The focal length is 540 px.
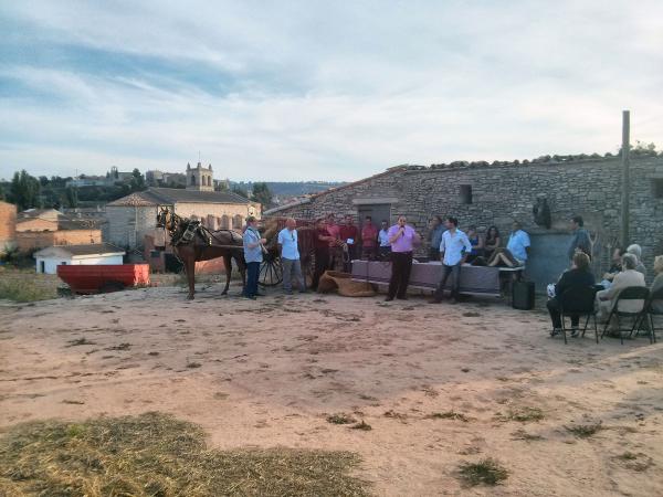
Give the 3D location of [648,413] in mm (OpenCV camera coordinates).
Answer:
(2897, 1512, 4984)

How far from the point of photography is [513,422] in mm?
4828

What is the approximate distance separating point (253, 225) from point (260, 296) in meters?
1.61

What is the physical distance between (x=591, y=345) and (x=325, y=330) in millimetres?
3900

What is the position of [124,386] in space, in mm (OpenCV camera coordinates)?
(-2223, 1476, 5844)

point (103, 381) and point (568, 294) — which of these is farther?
point (568, 294)

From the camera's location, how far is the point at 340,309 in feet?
34.8

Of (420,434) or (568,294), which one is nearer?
(420,434)

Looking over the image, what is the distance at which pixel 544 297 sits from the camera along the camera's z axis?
493 inches

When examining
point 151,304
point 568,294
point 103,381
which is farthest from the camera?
point 151,304

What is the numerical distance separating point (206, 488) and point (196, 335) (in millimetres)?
5016

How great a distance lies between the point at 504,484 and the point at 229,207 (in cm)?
6858

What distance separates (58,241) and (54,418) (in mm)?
60371

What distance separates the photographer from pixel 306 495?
346 cm

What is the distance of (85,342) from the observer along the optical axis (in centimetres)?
791

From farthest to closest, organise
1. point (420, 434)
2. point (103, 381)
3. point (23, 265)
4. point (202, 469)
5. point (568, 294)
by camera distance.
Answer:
point (23, 265) > point (568, 294) > point (103, 381) > point (420, 434) > point (202, 469)

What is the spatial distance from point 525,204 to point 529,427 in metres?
9.85

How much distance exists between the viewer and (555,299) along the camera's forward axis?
316 inches

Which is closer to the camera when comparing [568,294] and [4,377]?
[4,377]

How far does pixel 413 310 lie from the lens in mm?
10492

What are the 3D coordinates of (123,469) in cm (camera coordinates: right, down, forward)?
(-142, 151, 372)

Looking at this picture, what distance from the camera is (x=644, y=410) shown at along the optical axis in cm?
508

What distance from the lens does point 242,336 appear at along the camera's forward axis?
27.1 ft
